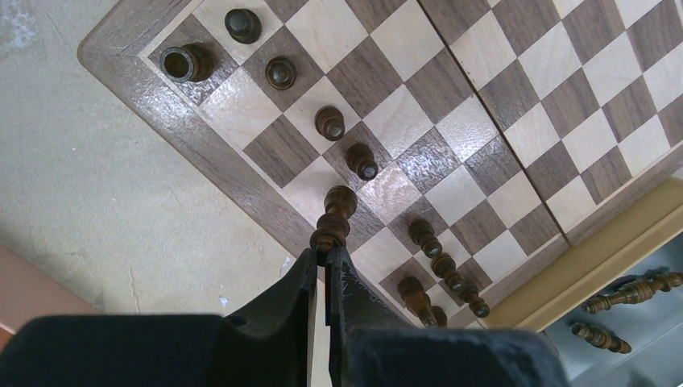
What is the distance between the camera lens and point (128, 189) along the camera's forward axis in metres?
0.21

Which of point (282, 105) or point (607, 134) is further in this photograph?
point (607, 134)

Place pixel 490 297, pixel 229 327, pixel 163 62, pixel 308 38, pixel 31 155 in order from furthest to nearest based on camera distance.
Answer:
pixel 490 297
pixel 31 155
pixel 308 38
pixel 163 62
pixel 229 327

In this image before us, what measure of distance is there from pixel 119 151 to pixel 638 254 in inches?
12.82

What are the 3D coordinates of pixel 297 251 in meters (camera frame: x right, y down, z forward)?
(-0.030, 0.033, 0.214)

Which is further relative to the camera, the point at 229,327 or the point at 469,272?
the point at 469,272

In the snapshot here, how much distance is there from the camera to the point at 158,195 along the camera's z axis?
212 millimetres

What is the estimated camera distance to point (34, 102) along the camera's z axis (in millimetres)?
184

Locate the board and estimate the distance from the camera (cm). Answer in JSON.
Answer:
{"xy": [179, 122], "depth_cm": 17.6}

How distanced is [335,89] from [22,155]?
0.18m

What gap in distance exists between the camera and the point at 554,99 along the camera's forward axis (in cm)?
20.2

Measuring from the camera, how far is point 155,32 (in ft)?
0.52

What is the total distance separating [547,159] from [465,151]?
5.7 cm

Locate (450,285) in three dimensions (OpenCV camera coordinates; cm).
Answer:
(6.4, 5.4, 21.3)

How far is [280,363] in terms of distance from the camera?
52 millimetres

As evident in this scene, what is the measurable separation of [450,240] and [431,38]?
0.407ft

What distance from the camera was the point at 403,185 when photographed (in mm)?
208

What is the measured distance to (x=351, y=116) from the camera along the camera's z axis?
18.8 cm
